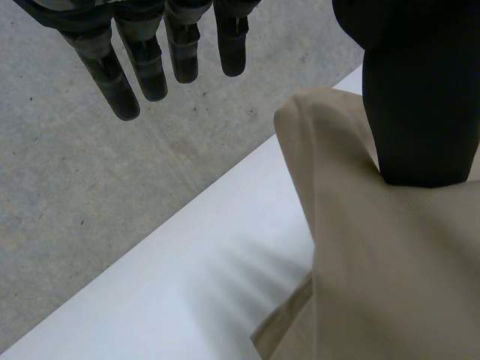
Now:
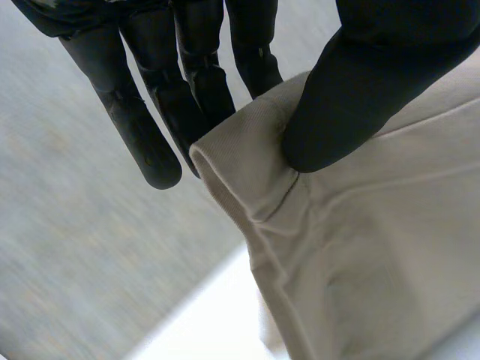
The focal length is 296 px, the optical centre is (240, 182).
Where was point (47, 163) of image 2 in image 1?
out of view
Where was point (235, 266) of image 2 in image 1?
[142, 251]
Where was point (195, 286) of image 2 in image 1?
[95, 271]
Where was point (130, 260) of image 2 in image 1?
[12, 239]
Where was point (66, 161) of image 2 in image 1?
out of view
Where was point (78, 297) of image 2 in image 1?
out of view
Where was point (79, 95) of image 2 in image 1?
out of view
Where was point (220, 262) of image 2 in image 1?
[127, 245]
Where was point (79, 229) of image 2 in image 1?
out of view
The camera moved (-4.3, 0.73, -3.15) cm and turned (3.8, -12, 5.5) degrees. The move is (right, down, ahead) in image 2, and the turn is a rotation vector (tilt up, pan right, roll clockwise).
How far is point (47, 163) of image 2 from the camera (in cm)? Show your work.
Match in image 1: out of view, so can't triangulate
Depth: about 54.8 cm
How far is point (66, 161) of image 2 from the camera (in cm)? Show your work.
Match in image 1: out of view, so can't triangulate
Depth: about 55.7 cm
